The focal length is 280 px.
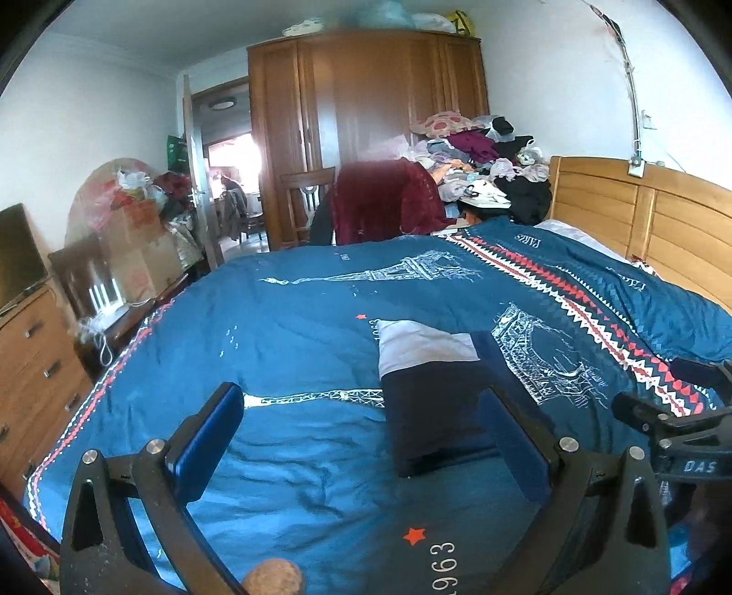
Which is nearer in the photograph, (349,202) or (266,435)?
(266,435)

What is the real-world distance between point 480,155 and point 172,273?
2.264m

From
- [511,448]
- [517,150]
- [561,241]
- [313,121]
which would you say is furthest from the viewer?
[313,121]

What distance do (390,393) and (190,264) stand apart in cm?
203.7

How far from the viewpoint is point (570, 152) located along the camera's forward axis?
3.683ft

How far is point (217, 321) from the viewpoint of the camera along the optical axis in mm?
743

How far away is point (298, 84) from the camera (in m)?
1.684

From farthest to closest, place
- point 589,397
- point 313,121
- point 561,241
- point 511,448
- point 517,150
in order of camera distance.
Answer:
point 313,121 > point 517,150 > point 561,241 > point 589,397 > point 511,448

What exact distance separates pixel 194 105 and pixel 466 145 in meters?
2.774

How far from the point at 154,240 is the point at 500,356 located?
1965 mm

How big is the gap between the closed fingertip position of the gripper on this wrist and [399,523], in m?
0.292

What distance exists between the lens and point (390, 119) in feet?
6.166

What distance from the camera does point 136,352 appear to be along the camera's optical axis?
23.53 inches

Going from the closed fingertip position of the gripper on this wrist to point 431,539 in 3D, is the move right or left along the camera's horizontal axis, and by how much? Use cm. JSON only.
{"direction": "right", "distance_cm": 8.3}

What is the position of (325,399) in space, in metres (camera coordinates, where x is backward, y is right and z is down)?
(-0.493, -0.070, 0.174)

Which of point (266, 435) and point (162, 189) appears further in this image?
point (162, 189)

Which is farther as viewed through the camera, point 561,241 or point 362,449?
point 561,241

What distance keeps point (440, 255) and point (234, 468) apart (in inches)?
42.96

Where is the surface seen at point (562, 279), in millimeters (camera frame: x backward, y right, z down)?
(-759, 654, -81)

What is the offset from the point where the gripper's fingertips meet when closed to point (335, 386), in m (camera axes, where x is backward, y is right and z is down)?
(-0.399, -0.055, 0.123)

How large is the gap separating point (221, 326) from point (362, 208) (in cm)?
119.4

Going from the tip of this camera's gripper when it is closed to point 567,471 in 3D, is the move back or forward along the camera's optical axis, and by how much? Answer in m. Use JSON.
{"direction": "back", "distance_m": 0.080}

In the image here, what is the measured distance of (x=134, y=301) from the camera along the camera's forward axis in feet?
4.280

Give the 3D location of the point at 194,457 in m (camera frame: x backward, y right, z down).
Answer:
(-0.063, -0.050, 0.045)

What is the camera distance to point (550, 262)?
0.880 m

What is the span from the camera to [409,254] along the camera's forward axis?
1.231 meters

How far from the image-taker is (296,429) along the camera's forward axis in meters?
0.432
